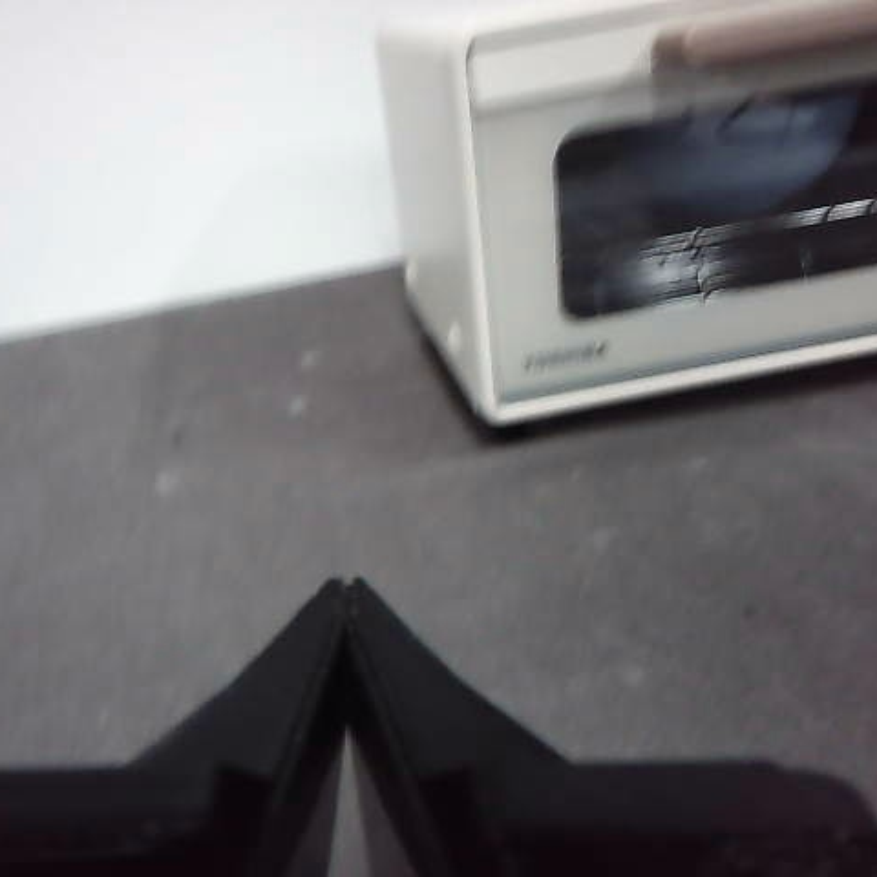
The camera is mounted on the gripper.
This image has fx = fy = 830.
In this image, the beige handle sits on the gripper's right.
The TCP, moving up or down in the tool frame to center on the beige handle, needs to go 10.0 centimetres up.
